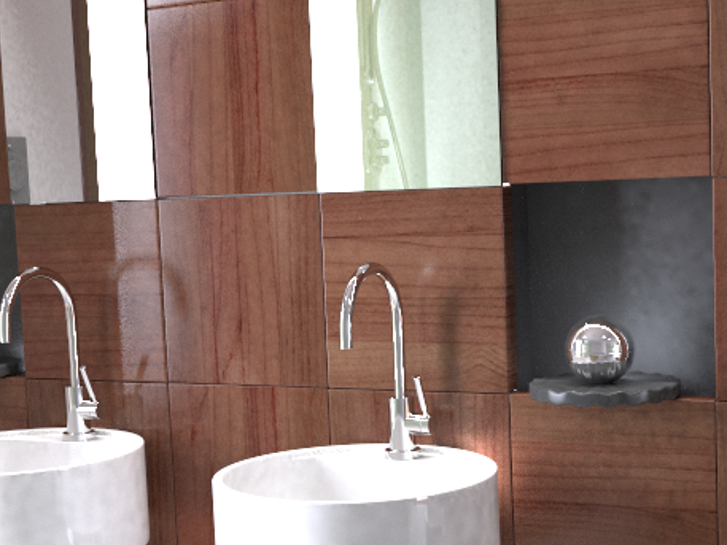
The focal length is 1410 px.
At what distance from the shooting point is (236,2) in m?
2.32

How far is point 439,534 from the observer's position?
73.9 inches

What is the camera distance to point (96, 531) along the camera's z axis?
2.20 meters

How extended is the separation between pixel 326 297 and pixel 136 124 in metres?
0.46

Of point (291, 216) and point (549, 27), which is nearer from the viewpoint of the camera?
point (549, 27)

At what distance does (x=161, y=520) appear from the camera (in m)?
2.47

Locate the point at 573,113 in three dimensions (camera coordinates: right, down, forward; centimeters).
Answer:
(31, -23, 207)

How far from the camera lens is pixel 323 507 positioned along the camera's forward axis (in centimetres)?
185

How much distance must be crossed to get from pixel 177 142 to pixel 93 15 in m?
0.27

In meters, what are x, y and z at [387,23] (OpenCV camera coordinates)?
(0.04, -0.39, 2.19)

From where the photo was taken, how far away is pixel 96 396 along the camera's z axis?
2.52 m

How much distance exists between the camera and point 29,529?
215 centimetres

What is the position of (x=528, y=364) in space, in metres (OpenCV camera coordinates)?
(0.26, 0.15, 2.24)

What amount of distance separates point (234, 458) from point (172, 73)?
2.16 feet

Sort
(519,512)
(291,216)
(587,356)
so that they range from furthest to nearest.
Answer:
(291,216)
(519,512)
(587,356)

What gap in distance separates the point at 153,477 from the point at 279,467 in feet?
1.20

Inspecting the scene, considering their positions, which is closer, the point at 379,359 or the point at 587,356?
the point at 587,356

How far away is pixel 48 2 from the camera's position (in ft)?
8.17

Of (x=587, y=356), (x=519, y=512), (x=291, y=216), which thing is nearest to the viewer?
(x=587, y=356)

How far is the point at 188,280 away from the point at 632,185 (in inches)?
30.1

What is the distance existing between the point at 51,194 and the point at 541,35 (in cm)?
95

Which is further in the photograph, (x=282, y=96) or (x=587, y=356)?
(x=282, y=96)

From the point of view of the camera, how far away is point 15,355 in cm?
275
